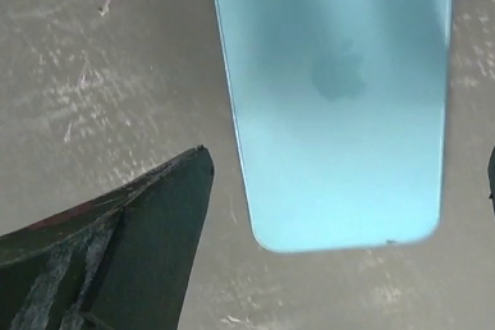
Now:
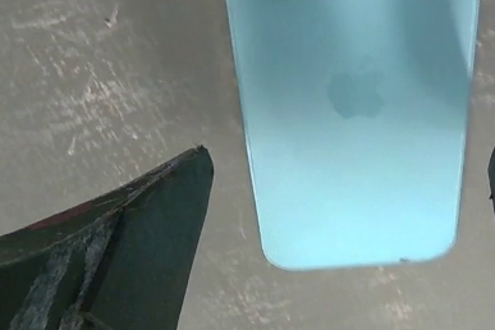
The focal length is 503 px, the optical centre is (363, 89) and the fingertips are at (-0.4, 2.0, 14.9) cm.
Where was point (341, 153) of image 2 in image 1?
[327, 135]
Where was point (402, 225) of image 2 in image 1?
[387, 207]
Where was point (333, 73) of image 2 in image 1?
[316, 56]
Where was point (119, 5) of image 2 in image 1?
out of view
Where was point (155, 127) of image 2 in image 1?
[147, 113]
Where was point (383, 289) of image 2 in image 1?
[371, 273]
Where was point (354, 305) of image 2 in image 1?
[344, 289]
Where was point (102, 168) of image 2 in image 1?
[97, 154]
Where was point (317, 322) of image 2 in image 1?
[309, 307]
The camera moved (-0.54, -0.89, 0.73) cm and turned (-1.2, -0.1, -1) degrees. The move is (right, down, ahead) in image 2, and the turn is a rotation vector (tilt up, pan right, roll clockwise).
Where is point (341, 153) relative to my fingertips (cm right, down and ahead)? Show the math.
Same point in image 1: (327, 135)
Lens distortion: small
Corrected for the turn = (327, 135) rotated by (1.2, 0.1, 1) degrees = (327, 124)
Shift in y = 124 - 153 = -29 px
Pixels from centre = 124 - 89 = 35 px
Depth = (focal length * move down - pixels from centre * move ahead) / shift = (503 * (-0.89) - 35 * 0.73) / (-29) = (-447.67 - 25.55) / (-29) = -473.22 / (-29) = 16.3 cm
Right of the camera = (x - centre x) * depth / focal length = (341 - 363) * 16.3 / 503 = -0.7 cm
Down from the camera = (y - centre y) * depth / focal length = (153 - 89) * 16.3 / 503 = 2.1 cm
Offset = (right, down, depth) - fingertips = (-0.7, 2.1, 16.3) - (-0.4, 2.0, 14.9) = (-0.3, 0.1, 1.4) cm
Between the fingers? maybe
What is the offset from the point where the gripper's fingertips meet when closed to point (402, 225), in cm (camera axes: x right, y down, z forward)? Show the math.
Same point in image 1: (387, 207)
Lens distortion: small
Corrected for the turn = (387, 207) rotated by (1.2, 0.1, 1) degrees = (386, 196)
Shift in y = 196 - 225 = -29 px
Pixels from centre = 196 - 89 = 107 px
Depth = (focal length * move down - pixels from centre * move ahead) / shift = (503 * (-0.89) - 107 * 0.73) / (-29) = (-447.67 - 78.11) / (-29) = -525.78 / (-29) = 18.1 cm
Right of the camera = (x - centre x) * depth / focal length = (402 - 363) * 18.1 / 503 = 1.4 cm
Down from the camera = (y - centre y) * depth / focal length = (225 - 89) * 18.1 / 503 = 4.9 cm
Offset = (right, down, depth) - fingertips = (1.4, 4.9, 18.1) - (-0.4, 2.0, 14.9) = (1.8, 2.9, 3.2) cm
Between the fingers? no
